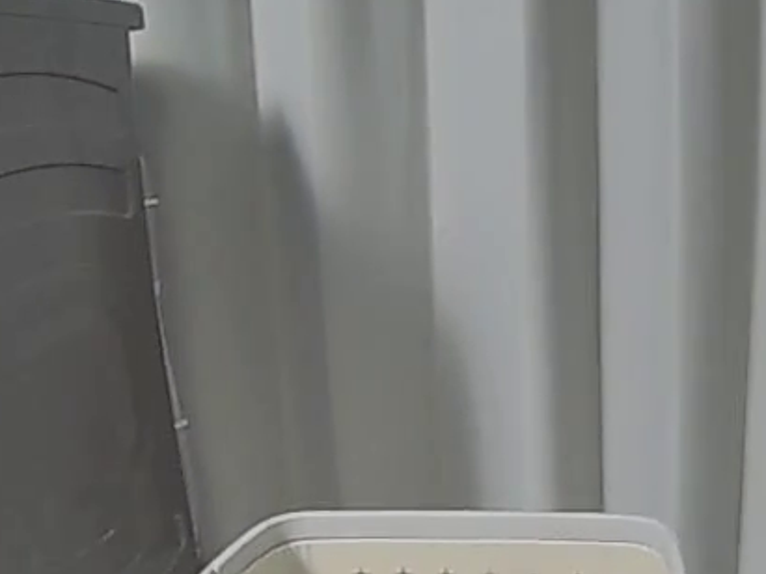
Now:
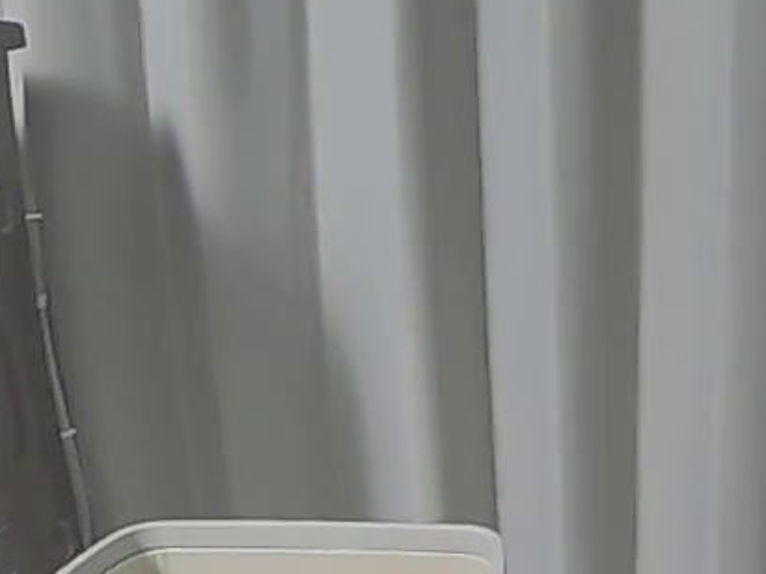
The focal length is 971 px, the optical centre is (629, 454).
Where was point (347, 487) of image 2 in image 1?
[458, 479]
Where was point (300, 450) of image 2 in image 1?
[412, 442]
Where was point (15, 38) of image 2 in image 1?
[136, 19]
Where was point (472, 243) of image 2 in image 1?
[590, 236]
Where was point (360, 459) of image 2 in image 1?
[471, 452]
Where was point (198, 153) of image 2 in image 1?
[316, 141]
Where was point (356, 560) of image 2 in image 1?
[510, 548]
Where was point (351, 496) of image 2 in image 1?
[465, 489]
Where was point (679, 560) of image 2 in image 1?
out of view
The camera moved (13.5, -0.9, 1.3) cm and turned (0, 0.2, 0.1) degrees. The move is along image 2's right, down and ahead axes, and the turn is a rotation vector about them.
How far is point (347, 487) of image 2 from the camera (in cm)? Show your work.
Same point in image 1: (458, 479)
Lens distortion: small
Corrected for the turn = (458, 479) rotated by (0, -0.2, -0.1) degrees = (455, 479)
Disparity in x = 455 − 347 = 108 px
Pixels from centre = 455 − 629 = -174 px
Depth = (focal length × move right − pixels from centre × move ahead) / disparity = (971 × 13.5 − (-174) × 1.3) / 108 = (13108.5 − (-226.2)) / 108 = 13334.7 / 108 = 123.5 cm
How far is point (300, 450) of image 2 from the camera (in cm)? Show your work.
Same point in image 1: (412, 442)
Lens distortion: too large to triangulate
Depth by eye ≈ 120.6 cm
